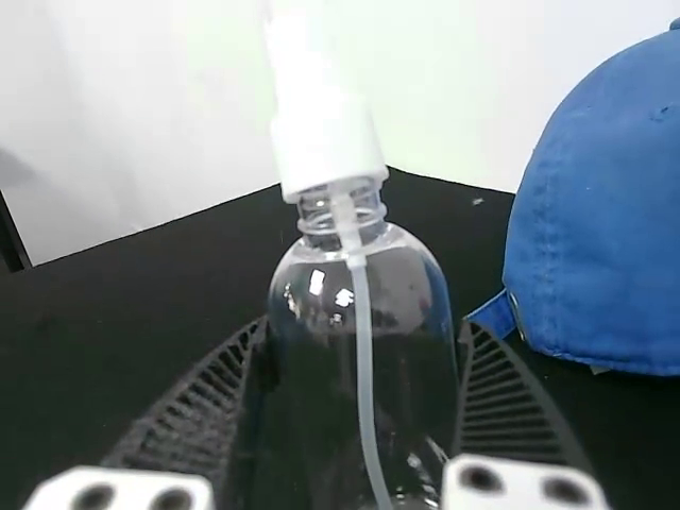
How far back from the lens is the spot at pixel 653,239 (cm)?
Roughly 17.4 cm.
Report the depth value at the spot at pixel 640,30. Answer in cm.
Depth: 37.2 cm.
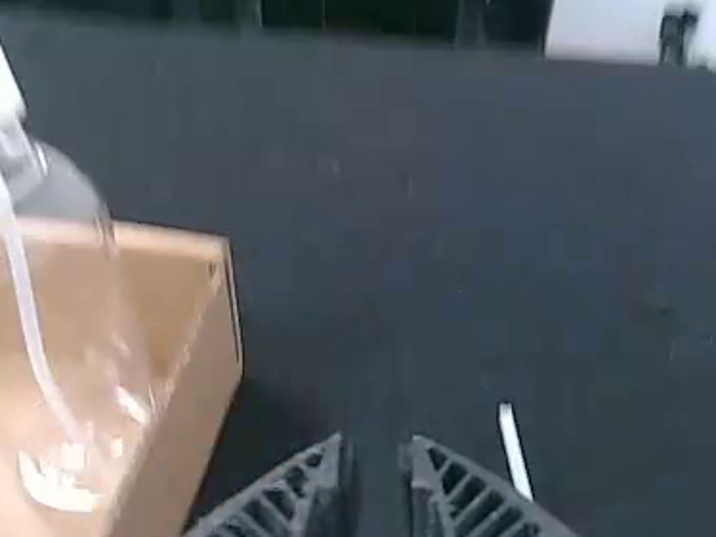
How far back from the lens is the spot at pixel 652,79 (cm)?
Roughly 36.9 cm.
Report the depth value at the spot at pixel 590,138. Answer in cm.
Depth: 33.9 cm.
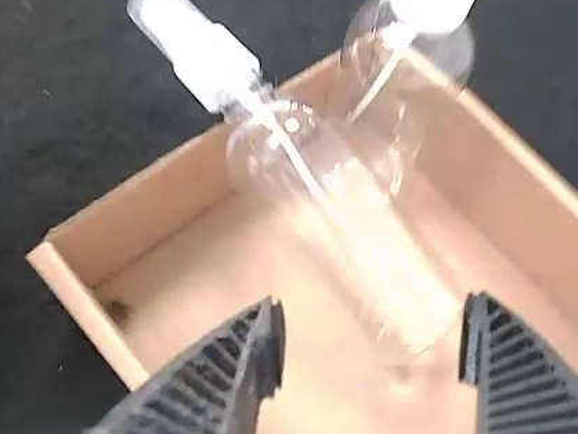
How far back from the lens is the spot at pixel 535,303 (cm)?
Roughly 25.6 cm.
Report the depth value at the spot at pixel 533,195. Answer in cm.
Depth: 23.2 cm.
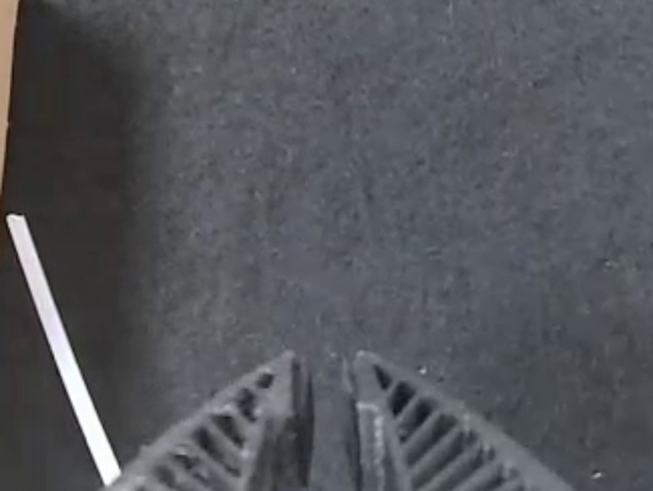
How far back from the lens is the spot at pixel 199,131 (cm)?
Roughly 20.6 cm.
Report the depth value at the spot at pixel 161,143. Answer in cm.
Depth: 20.6 cm.
